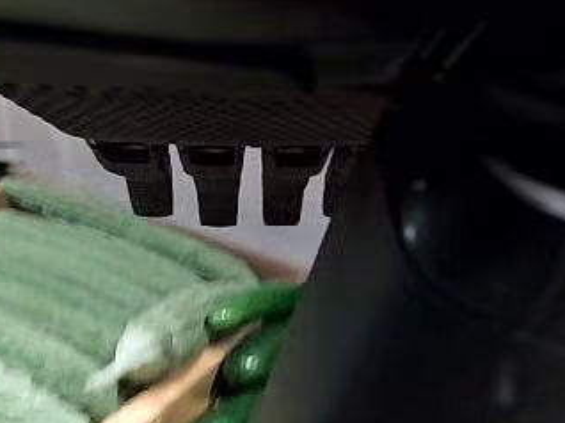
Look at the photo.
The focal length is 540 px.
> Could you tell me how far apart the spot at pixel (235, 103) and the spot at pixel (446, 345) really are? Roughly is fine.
Best guess: 4 centimetres.
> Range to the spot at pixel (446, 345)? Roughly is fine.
I'd estimate 5 centimetres.
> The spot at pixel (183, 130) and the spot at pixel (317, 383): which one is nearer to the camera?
Looks like the spot at pixel (317, 383).
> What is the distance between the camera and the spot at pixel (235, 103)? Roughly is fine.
7 centimetres.
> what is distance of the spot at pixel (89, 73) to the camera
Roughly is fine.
It's about 6 centimetres away.
